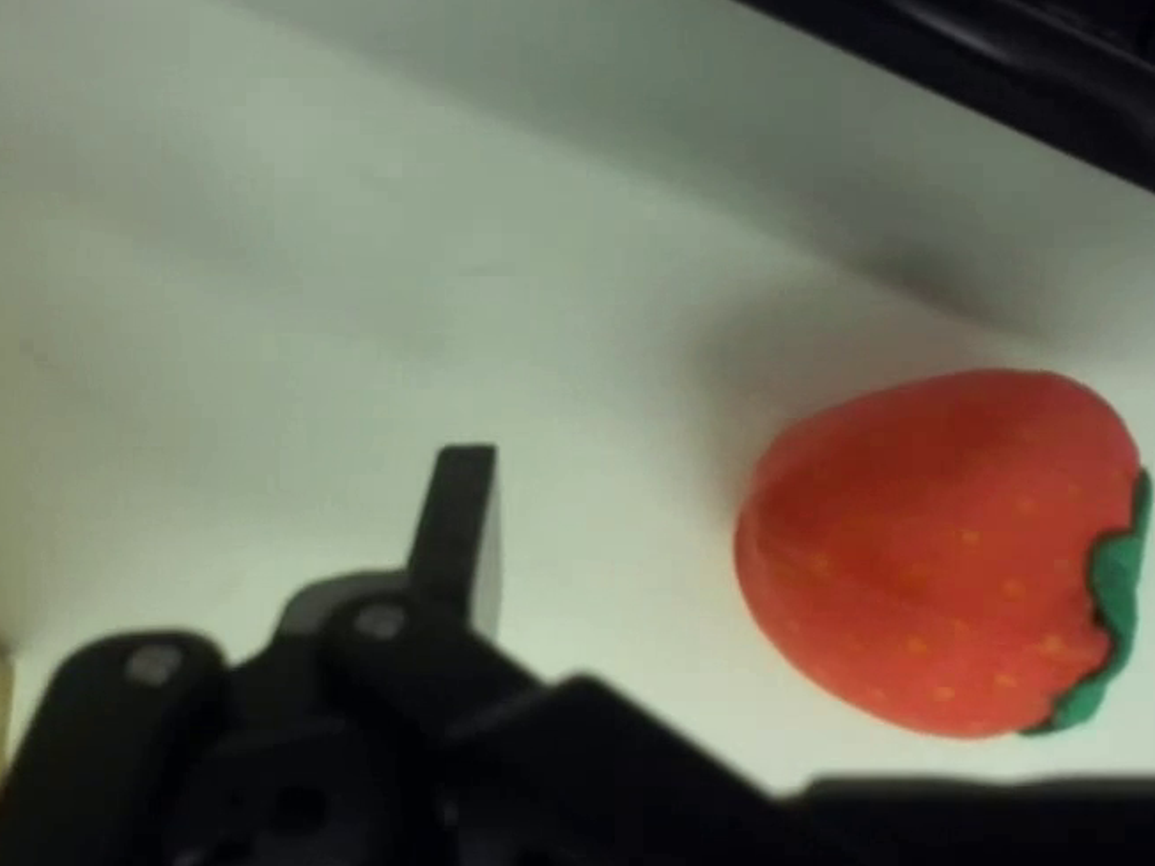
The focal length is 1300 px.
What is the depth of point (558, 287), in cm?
19.6
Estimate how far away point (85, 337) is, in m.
0.194
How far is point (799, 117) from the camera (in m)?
0.192
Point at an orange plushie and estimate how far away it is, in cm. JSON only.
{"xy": [930, 556], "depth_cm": 16.2}
